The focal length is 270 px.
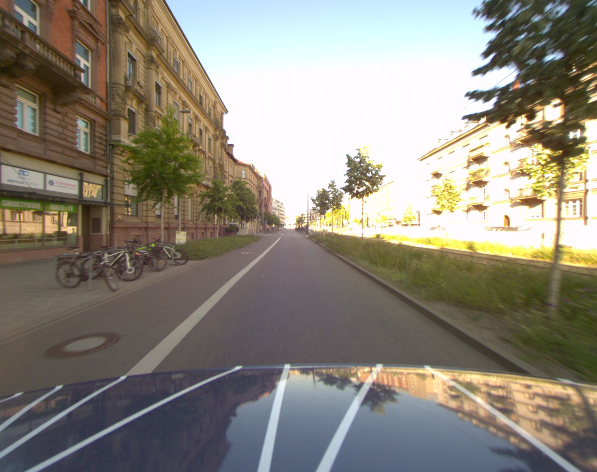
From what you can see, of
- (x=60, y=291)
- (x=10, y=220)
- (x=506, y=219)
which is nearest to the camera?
(x=60, y=291)

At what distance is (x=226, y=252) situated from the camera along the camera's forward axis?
1673 cm

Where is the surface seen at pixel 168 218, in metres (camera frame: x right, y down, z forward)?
(-11.10, -1.46, 22.61)

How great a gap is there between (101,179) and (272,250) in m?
11.0

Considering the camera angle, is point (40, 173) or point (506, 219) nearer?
point (40, 173)

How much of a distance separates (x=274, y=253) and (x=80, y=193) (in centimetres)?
1059

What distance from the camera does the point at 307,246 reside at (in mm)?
23464

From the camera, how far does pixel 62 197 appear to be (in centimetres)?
1208

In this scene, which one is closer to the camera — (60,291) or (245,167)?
(60,291)

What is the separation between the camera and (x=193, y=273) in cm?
983

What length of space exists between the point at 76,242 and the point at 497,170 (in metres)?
42.2

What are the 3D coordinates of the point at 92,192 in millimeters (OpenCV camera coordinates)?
(-11597, -2425, 14720)

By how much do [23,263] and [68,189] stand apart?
387cm

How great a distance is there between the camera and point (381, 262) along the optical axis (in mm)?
9623

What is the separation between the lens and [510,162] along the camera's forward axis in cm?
3229

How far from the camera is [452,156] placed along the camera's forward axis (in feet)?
145

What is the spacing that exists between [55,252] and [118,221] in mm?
4408

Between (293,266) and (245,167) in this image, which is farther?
(245,167)

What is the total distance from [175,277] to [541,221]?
34.7 m

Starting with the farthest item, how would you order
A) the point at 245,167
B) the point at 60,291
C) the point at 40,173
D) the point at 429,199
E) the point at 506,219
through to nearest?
the point at 245,167 > the point at 429,199 > the point at 506,219 > the point at 40,173 > the point at 60,291

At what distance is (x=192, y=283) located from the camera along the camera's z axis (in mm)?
8139

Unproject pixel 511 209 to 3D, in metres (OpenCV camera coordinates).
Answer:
(24.40, -3.02, 32.38)

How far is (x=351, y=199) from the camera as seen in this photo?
13912 millimetres
